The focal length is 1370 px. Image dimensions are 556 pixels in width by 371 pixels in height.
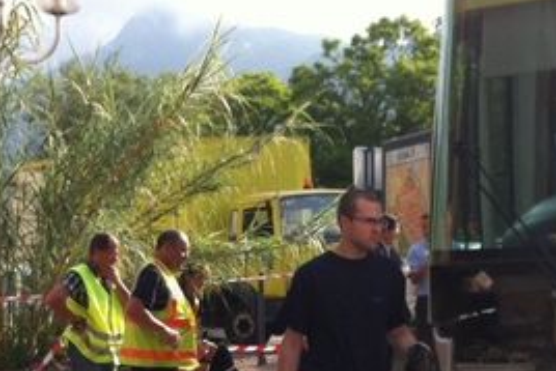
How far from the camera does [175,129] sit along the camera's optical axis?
12.4 metres

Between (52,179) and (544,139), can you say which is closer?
(544,139)

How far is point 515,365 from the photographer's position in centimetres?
635

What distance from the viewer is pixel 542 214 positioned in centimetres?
655

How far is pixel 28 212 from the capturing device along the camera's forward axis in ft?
39.0

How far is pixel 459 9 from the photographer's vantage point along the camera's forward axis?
6.96m

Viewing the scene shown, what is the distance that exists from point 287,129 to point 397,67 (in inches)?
1377

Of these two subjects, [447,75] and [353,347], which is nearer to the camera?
[353,347]

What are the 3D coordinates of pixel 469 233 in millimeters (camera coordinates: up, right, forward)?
(-237, 955, 6809)

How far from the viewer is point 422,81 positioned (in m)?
47.8

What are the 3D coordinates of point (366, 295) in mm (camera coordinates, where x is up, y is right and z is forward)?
(-476, 382, 5927)

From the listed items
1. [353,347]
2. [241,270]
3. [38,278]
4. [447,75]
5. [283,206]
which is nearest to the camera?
[353,347]

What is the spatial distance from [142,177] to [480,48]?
19.1ft

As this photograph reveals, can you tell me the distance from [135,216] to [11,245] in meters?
1.16

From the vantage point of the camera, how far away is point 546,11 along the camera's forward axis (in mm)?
6660

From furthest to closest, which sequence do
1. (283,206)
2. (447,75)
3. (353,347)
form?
(283,206) → (447,75) → (353,347)

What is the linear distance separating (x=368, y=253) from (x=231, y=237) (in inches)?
306

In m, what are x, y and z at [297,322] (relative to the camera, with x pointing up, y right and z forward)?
(-0.60, 0.09, 5.97)

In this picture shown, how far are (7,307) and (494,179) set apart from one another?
19.5 feet

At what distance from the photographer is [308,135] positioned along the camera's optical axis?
16.4m

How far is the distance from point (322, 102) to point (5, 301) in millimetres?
37678

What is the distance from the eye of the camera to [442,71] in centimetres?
698

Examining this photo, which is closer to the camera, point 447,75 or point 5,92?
point 447,75
